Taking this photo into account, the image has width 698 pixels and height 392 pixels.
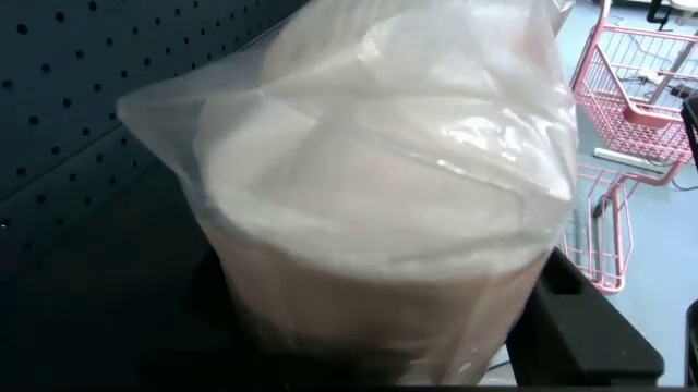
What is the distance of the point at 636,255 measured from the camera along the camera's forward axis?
4.695 ft

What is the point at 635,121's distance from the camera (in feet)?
2.959

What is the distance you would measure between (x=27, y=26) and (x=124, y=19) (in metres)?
0.074

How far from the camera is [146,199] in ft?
1.033

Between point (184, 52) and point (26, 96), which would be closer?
point (26, 96)

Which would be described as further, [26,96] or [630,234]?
[630,234]

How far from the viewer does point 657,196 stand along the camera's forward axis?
5.478 ft

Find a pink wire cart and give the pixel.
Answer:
(644, 87)

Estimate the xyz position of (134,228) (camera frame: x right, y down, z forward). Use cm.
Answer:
(-17.5, 2.3, 29.4)

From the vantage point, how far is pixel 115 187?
31.4cm

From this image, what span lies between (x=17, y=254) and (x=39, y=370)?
0.089 meters

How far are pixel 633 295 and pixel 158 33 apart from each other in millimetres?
1651

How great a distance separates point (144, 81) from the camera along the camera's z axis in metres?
0.321

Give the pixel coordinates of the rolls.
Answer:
(382, 196)

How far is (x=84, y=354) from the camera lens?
0.229 meters

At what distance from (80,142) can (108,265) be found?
3.93 inches

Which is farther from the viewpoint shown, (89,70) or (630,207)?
(630,207)

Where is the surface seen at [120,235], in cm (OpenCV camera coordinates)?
(-18.2, 2.9, 28.8)

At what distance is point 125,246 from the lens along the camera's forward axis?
28.2 cm
